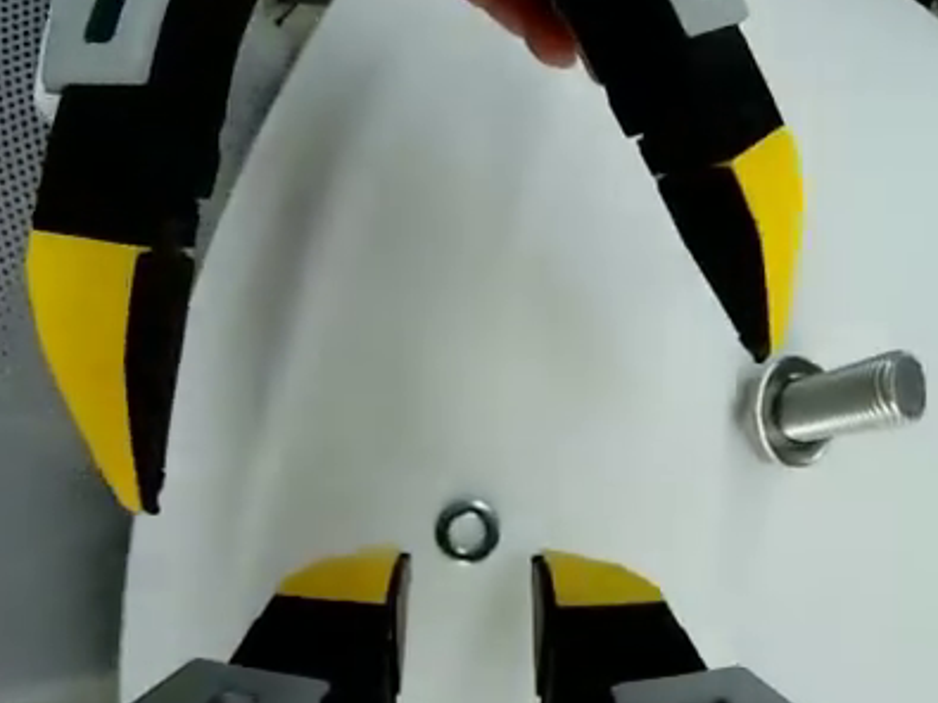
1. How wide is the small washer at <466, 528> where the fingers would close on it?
About 1.8 centimeters
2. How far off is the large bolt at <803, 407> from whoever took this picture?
About 11.7 centimeters
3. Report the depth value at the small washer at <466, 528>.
About 14.3 centimeters
